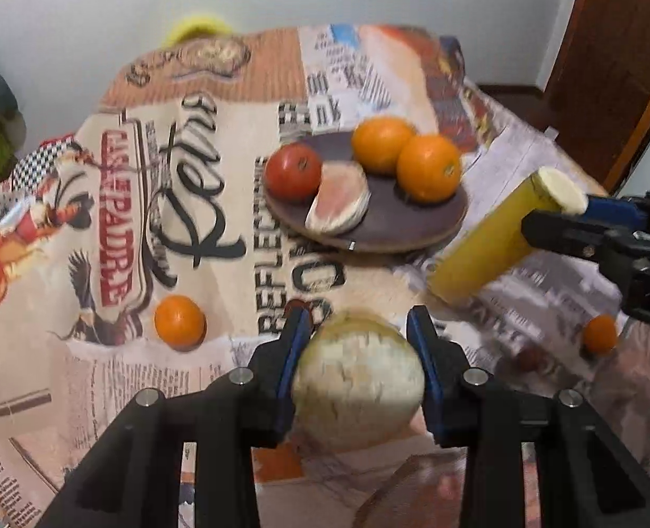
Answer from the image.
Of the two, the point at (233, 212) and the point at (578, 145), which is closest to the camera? the point at (233, 212)
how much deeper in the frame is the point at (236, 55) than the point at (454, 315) 22.4 centimeters
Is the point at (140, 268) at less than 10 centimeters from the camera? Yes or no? no
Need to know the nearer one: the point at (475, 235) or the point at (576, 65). the point at (475, 235)
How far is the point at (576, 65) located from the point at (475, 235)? 217.4 centimeters
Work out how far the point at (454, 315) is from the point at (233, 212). 20.4 centimeters
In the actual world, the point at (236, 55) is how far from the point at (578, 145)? 195.2 centimeters
